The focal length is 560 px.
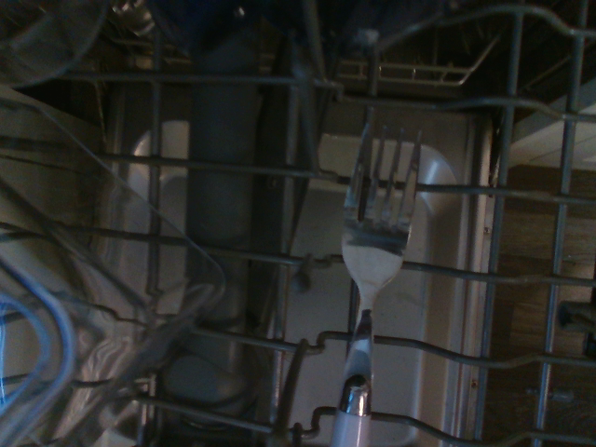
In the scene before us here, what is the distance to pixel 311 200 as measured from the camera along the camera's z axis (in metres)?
0.551

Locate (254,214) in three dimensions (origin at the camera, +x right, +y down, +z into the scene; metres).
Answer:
(-0.019, -0.002, 0.247)

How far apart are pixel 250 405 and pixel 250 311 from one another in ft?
0.129

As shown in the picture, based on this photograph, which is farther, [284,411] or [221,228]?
[221,228]

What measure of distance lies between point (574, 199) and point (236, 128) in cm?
13.4

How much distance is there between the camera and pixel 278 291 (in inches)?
8.33

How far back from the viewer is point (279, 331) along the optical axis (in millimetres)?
213

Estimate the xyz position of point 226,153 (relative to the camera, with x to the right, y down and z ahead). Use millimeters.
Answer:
(-27, -25, 214)

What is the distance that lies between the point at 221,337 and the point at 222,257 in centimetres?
3.1

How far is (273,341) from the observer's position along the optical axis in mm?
213

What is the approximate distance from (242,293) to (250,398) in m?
0.048

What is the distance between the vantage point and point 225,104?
212 millimetres

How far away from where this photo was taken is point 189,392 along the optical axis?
0.755 ft

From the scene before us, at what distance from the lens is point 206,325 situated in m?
0.227

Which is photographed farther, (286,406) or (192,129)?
(192,129)

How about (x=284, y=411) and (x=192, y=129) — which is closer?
(x=284, y=411)

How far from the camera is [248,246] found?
0.743 feet
